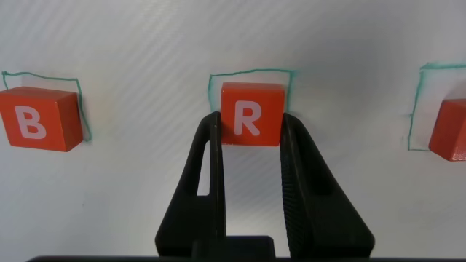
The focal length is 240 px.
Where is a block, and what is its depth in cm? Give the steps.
Location: (450, 129)
Edge pixels: (447, 100), (447, 159)
Size in pixels = 159 − 100 = 59 px
True size ≈ 3.1 cm
Depth = focal length × true size / size in pixels = 240 × 3.1 / 59 = 12.6 cm
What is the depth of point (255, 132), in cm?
11.7
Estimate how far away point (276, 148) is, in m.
0.136
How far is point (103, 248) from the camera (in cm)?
17.2
